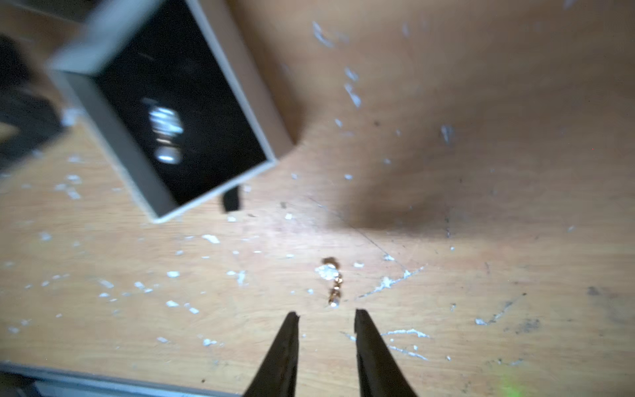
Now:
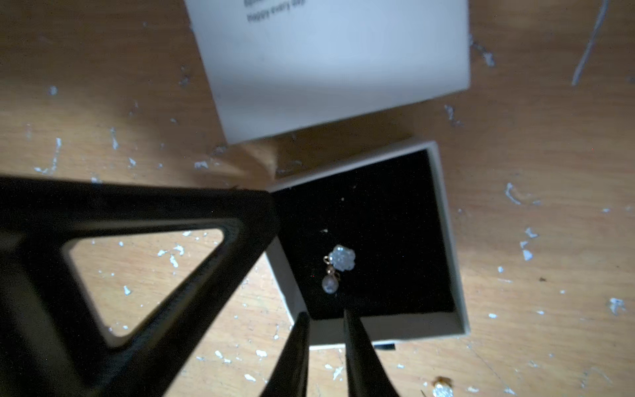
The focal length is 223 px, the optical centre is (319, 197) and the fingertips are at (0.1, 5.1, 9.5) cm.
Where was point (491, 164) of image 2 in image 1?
[294, 7]
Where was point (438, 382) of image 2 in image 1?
[323, 263]
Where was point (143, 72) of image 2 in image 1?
out of view
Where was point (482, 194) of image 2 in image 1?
[297, 42]
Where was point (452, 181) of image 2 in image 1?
[269, 35]
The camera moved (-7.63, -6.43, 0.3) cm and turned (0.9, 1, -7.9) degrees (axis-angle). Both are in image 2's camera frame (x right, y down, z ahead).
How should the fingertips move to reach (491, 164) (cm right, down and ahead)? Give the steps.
Match in image 1: (294, 7)
Lens distortion: small
With the camera's turn undone = (294, 7) rotated by (-0.9, -1, 7.9) degrees = (316, 11)
Parallax in x = 316 - 491 = -175 px
Pixels from centre = 316 - 319 = -3 px
Depth = (focal length · move right - pixels from centre · move ahead) / parallax = (223 · (-7.63) - (-3) · 0.3) / (-175) = (-1701.49 - (-0.9)) / (-175) = -1700.59 / (-175) = 9.7 cm
Right of the camera = (x - centre x) · depth / focal length = (491 - 319) · 9.7 / 223 = 7.5 cm
Down from the camera = (y - centre y) · depth / focal length = (164 - 197) · 9.7 / 223 = -1.4 cm
From the fingertips = (right, down, depth) - fingertips = (7.5, -1.4, 9.7) - (0.1, 5.1, 9.5) = (7.4, -6.5, 0.2) cm
Between the fingers? no
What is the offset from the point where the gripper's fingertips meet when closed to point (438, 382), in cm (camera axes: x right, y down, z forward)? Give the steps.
Match in image 1: (323, 263)
Lens distortion: small
With the camera's turn undone = (323, 263) rotated by (-0.9, -1, 7.9) degrees = (310, 266)
Parallax in x = 310 - 438 = -128 px
Pixels from centre = 310 - 319 = -9 px
Depth = (focal length · move right - pixels from centre · move ahead) / parallax = (223 · (-7.63) - (-9) · 0.3) / (-128) = (-1701.49 - (-2.7)) / (-128) = -1698.79 / (-128) = 13.3 cm
Right of the camera ≈ 7.1 cm
Down from the camera ≈ 10.3 cm
From the fingertips = (right, down, depth) - fingertips = (7.1, 10.3, 13.3) - (0.1, 5.1, 9.5) = (7.0, 5.2, 3.8) cm
Between the fingers? no
